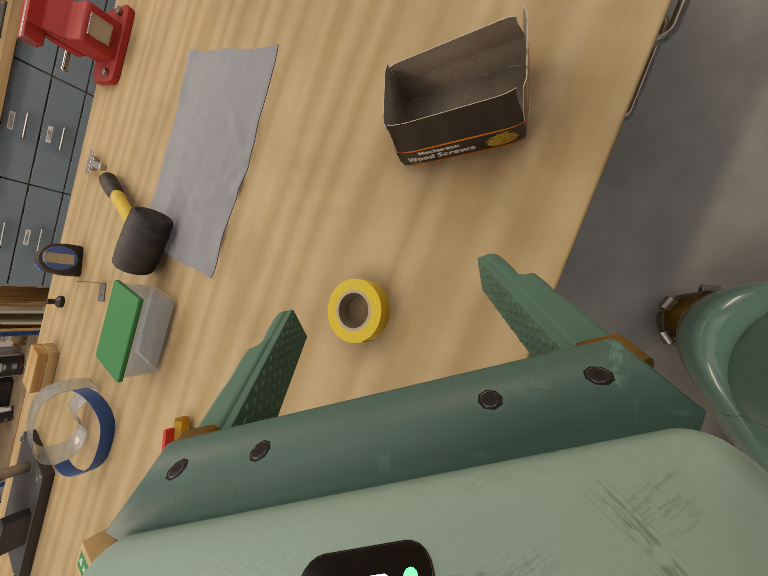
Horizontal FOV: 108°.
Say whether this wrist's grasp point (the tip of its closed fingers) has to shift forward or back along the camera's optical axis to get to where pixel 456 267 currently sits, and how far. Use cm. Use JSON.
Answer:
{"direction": "forward", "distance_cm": 9.3}

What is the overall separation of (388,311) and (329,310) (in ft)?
0.202

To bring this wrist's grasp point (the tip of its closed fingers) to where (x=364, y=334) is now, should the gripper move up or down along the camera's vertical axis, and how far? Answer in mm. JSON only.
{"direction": "down", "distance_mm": 38}

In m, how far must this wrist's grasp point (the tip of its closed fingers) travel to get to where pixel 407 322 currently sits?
0.115

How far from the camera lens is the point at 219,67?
0.443 meters

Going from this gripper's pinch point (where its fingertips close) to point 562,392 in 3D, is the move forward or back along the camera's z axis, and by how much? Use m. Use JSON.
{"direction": "back", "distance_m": 0.100}

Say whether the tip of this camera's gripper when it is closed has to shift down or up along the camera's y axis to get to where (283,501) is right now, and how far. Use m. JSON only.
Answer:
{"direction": "down", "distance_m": 0.033}

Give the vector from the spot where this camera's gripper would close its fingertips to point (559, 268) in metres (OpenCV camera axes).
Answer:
(0.131, -0.021, 0.057)

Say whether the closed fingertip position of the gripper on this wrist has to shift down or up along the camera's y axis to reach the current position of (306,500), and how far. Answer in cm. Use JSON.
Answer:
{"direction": "down", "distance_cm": 3.3}

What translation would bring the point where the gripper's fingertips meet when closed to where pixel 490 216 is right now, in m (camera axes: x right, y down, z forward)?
(0.089, -0.067, 0.082)

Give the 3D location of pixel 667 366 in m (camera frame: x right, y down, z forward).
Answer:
(0.834, 0.231, 0.817)

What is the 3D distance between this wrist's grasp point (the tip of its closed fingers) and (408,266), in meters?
0.119

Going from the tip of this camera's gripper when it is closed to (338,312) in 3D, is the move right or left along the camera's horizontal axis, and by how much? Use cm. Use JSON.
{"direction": "left", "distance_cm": 4.7}

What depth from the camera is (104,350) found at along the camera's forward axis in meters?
0.440

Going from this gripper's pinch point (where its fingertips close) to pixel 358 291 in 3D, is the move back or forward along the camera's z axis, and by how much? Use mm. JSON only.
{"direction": "forward", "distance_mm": 115}

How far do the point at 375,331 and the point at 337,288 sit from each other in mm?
60

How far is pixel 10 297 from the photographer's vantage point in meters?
1.724

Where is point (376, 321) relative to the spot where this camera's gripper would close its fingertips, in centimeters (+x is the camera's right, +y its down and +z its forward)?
(-0.8, 2.5, 10.4)

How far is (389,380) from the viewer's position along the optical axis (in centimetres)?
26.7

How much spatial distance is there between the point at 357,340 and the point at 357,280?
0.189ft
